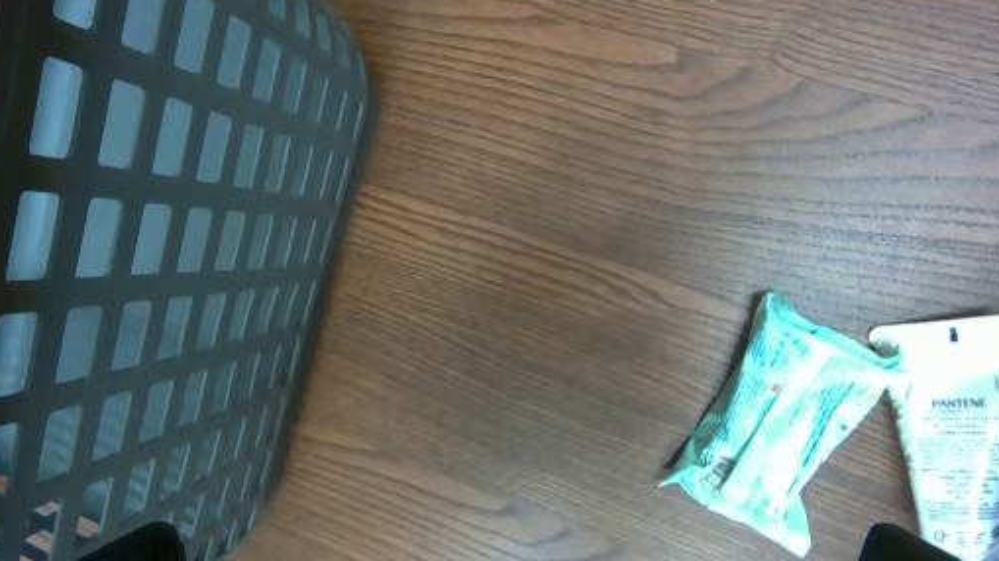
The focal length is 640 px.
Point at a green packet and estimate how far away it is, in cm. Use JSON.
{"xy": [805, 385], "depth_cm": 34.0}
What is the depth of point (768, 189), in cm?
34.8
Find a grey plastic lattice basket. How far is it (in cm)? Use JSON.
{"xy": [142, 175], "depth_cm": 20.9}
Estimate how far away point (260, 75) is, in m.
0.26
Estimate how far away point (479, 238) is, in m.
0.39
